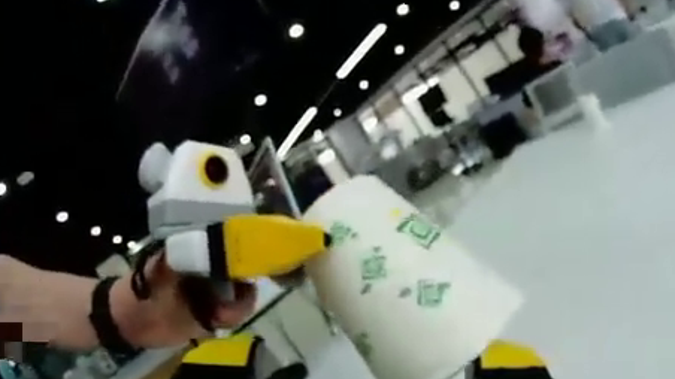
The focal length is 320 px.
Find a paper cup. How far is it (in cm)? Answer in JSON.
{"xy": [415, 303], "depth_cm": 10.5}
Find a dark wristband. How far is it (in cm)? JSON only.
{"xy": [114, 343], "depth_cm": 19.6}
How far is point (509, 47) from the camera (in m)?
4.303
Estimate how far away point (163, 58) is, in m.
0.604
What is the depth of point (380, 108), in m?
5.297
